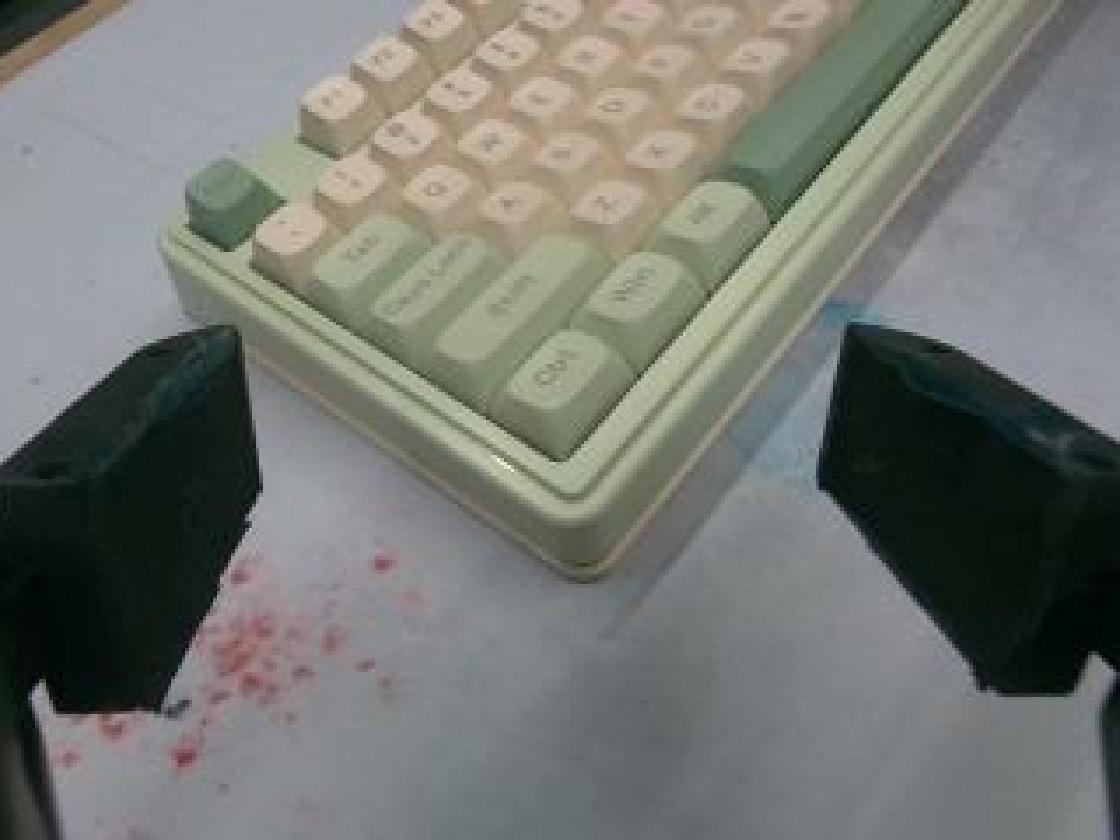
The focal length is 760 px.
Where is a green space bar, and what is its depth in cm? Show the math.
Location: (803, 131)
Opposite edges: (813, 64), (867, 114)
Size in the image = sqrt((867 - 813)^2 + (114 - 64)^2) = 74 px
True size: about 1.7 cm
Distance from the camera = focal length * true size / size in the image = 760 * 1.7 / 74 = 17.5 cm
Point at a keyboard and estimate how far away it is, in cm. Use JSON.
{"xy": [558, 208], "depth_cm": 16.5}
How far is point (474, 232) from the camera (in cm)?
16.7
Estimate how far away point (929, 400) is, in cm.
8.3
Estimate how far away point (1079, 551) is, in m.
0.069
